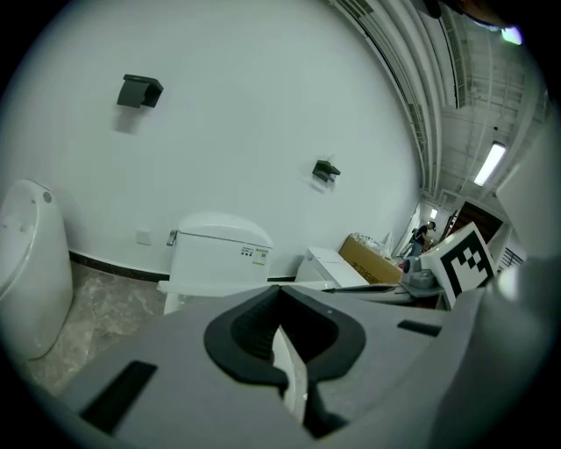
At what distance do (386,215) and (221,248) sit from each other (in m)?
2.44

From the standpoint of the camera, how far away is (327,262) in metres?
0.93

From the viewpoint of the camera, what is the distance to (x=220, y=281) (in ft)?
1.54

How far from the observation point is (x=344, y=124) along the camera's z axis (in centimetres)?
81.2

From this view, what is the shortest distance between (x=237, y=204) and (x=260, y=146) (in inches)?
13.81

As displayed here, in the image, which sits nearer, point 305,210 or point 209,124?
point 209,124

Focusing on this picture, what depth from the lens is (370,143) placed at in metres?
1.02

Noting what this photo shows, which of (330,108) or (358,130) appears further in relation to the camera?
(358,130)

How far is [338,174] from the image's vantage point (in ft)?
2.83

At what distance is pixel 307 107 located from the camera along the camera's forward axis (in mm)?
654

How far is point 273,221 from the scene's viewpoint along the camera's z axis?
901mm

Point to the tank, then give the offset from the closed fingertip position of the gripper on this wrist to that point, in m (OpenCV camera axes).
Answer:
[217, 255], offset (-0.235, 0.070, 0.342)

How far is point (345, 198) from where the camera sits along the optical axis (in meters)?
1.16

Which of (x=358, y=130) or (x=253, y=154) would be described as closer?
(x=253, y=154)

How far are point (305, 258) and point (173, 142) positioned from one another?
1.10 meters

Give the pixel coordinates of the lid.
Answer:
(291, 373)

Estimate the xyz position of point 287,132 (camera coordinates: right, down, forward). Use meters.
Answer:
(0.047, -0.518, 0.684)

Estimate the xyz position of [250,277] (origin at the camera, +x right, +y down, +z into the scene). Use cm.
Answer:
(-12.5, 23.5, 52.8)

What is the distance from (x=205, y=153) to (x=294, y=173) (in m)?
0.53
